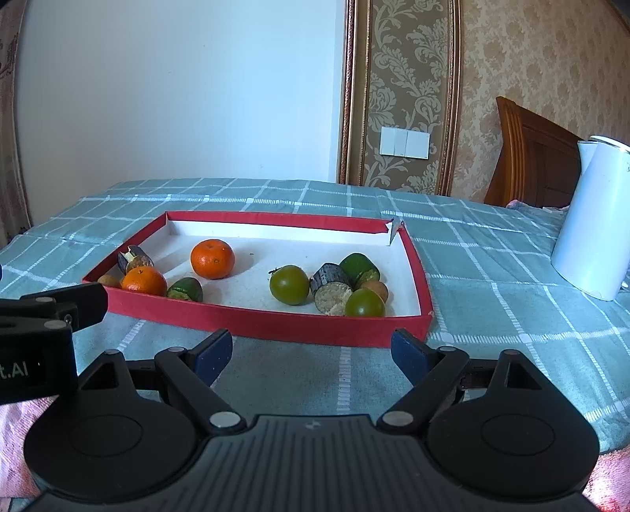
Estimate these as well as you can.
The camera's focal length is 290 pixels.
Query: Has the red tray at (252, 319) got more than 9 centimetres of space between it and the camera? Answer yes or no.
Result: yes
Query: Work out which of the cloth at (492, 299) and point (475, 95) is closer to the camera.
Result: the cloth at (492, 299)
Query: How far away does point (484, 63) sit from the point where this was shot (centimeters)?
Result: 76.5 centimetres
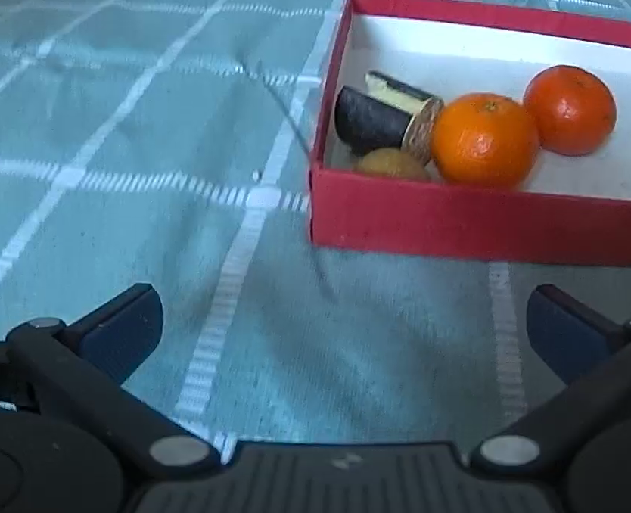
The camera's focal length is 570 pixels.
Query: Has point (34, 329) got more than 20 centimetres of space between it and the camera? Answer yes or no.
Result: no
Query: Work out which of the red tray at (551, 226) and point (113, 141) is closer to the camera.
Result: the red tray at (551, 226)
Query: How far away does point (518, 24) sit from the point where this was shot (centimeters)?
Result: 30.2 centimetres
